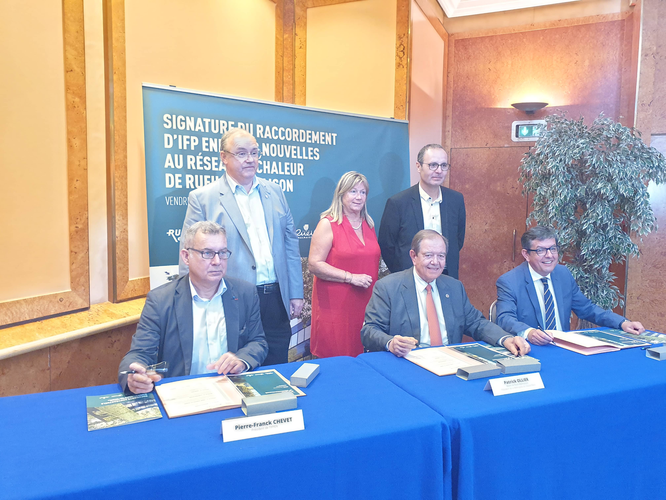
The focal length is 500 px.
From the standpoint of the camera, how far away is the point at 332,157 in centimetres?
390

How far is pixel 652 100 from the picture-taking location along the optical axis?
179 inches

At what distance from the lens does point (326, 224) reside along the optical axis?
9.98 feet

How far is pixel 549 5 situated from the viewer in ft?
16.8

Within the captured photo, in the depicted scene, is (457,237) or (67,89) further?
(457,237)

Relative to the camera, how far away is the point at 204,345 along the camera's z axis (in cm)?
204

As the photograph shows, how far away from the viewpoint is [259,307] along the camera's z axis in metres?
2.44

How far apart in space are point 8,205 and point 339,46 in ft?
10.7

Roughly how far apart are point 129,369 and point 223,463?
0.63 m

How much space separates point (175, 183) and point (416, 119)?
2.75 meters

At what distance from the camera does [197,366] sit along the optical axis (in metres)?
2.03

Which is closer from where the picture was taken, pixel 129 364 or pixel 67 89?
pixel 129 364

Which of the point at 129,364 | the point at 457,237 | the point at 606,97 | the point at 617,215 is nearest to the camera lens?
the point at 129,364

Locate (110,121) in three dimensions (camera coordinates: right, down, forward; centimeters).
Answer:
(-133, -77, 302)

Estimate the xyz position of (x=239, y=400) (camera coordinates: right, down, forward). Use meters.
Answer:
(-0.29, 0.46, 1.55)

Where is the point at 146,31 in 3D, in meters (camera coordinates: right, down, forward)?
(-1.20, -1.42, 3.25)

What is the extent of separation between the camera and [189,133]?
10.2 ft

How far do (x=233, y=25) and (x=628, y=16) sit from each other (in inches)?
148

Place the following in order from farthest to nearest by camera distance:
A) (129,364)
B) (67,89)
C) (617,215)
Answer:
1. (617,215)
2. (67,89)
3. (129,364)

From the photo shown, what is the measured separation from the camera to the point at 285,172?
3.62 meters

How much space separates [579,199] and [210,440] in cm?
379

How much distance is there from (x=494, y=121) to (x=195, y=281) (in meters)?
4.32
